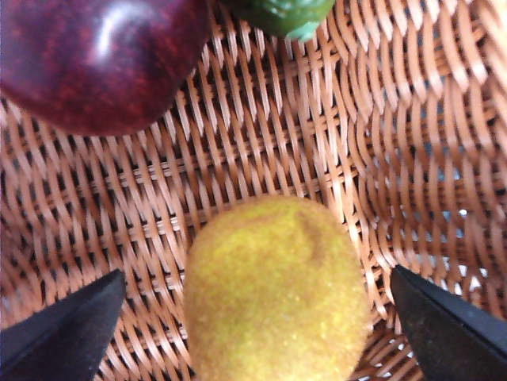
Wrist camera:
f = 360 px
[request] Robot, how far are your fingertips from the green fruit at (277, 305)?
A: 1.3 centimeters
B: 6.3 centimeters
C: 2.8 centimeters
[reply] C
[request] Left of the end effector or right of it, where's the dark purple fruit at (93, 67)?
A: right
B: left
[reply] B
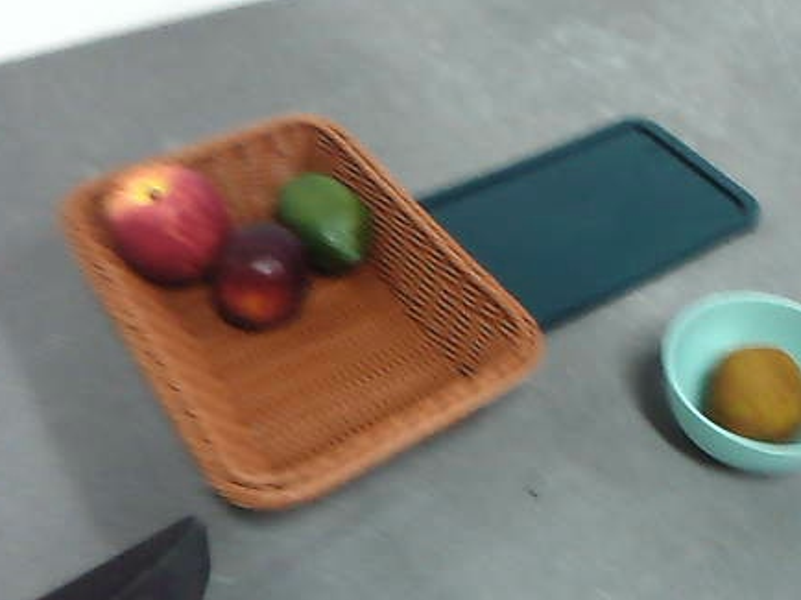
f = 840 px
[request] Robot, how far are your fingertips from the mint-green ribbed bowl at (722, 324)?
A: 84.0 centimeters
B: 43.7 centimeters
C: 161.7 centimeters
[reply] B
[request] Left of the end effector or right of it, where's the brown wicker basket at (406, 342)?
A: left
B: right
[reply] A
